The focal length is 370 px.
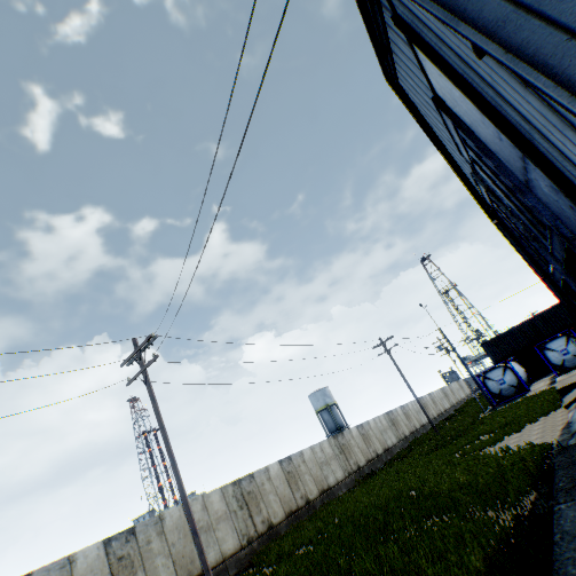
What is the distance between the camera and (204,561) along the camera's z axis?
10.8 metres

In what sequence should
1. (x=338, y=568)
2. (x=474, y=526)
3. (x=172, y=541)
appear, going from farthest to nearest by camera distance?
1. (x=172, y=541)
2. (x=338, y=568)
3. (x=474, y=526)

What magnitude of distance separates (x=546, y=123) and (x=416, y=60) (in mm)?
6282

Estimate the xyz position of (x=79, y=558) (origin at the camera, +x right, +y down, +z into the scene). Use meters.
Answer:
(-7.37, 9.57, 11.95)

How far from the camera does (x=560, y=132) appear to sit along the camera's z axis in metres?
5.97

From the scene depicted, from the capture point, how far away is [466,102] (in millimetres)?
9823

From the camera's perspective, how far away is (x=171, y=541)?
47.5 ft

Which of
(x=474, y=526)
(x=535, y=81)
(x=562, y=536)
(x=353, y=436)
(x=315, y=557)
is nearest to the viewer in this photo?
(x=535, y=81)

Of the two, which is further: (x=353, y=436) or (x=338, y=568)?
(x=353, y=436)

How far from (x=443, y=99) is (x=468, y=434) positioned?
19.7 meters

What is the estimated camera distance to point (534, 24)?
4.68m

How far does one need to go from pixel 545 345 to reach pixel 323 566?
29065 mm

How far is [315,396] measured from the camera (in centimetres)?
6440

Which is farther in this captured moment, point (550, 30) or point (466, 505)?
point (466, 505)

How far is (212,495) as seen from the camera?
17137 mm

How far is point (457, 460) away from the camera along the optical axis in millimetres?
16255

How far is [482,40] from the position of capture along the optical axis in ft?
16.2

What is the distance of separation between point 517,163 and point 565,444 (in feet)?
30.4

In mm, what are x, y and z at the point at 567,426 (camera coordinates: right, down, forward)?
(10785, 5460, 14406)

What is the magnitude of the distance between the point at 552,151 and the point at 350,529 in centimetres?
1274

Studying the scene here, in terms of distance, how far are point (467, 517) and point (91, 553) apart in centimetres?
1266

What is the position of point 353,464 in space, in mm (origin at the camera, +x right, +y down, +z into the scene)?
(4857, 13459, 27084)

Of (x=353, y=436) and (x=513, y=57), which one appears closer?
(x=513, y=57)
